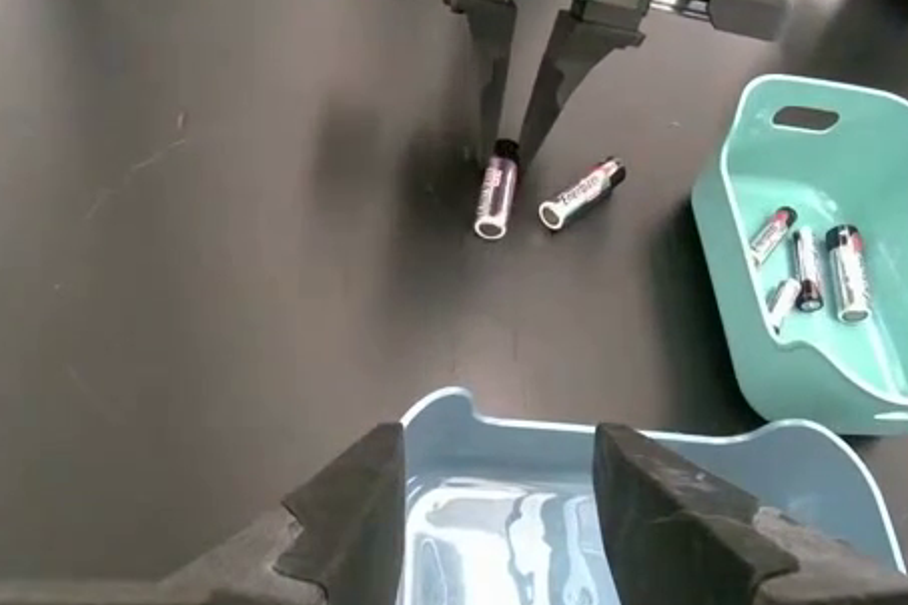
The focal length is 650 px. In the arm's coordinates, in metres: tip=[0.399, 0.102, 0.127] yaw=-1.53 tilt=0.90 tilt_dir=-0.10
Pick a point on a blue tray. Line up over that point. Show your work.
Blue tray: pixel (508, 595)
Going straight down, the gripper lands at: (397, 583)
Gap right in the image ≈ 0.036 m
Gap up in the image ≈ -0.003 m
Image right, in the arm's axes = (cos(yaw), sin(yaw)) = (cos(-1.53), sin(-1.53)) = (0.041, -0.999)
Image up, in the arm's axes = (-sin(yaw), cos(yaw)) = (0.999, 0.041)
Move = gap right · image right + gap up · image up = 0.036 · (0.041, -0.999) + (-0.003) · (0.999, 0.041) = (-0.002, -0.036) m
Goal = tip + move = (0.399, 0.102) + (-0.002, -0.036) = (0.397, 0.066) m
Distance to move = √((-0.002)² + (-0.036)²) = 0.036 m
Already lined up (within 0.02 m)? 0.036 ≥ 0.02, so no
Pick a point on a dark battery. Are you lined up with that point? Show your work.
Dark battery: pixel (502, 165)
Going straight down, the gripper lands at: (397, 583)
Gap right in the image ≈ 0.041 m
Gap up in the image ≈ 0.185 m
Image right, in the arm's axes = (cos(yaw), sin(yaw)) = (cos(-1.53), sin(-1.53)) = (0.041, -0.999)
Image up, in the arm's axes = (-sin(yaw), cos(yaw)) = (0.999, 0.041)
Move = gap right · image right + gap up · image up = 0.041 · (0.041, -0.999) + 0.185 · (0.999, 0.041) = (0.186, -0.033) m
Goal = tip + move = (0.399, 0.102) + (0.186, -0.033) = (0.585, 0.069) m
Distance to move = √(0.186² + (-0.033)²) = 0.189 m
Lined up (within 0.02 m)? 0.189 ≥ 0.02, so no
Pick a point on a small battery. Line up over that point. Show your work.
Small battery: pixel (582, 197)
Going straight down, the gripper lands at: (397, 583)
Gap right in the image ≈ 0.079 m
Gap up in the image ≈ 0.174 m
Image right, in the arm's axes = (cos(yaw), sin(yaw)) = (cos(-1.53), sin(-1.53)) = (0.041, -0.999)
Image up, in the arm's axes = (-sin(yaw), cos(yaw)) = (0.999, 0.041)
Move = gap right · image right + gap up · image up = 0.079 · (0.041, -0.999) + 0.174 · (0.999, 0.041) = (0.177, -0.072) m
Goal = tip + move = (0.399, 0.102) + (0.177, -0.072) = (0.576, 0.030) m
Distance to move = √(0.177² + (-0.072)²) = 0.191 m
Already lined up (within 0.02 m)? 0.191 ≥ 0.02, so no
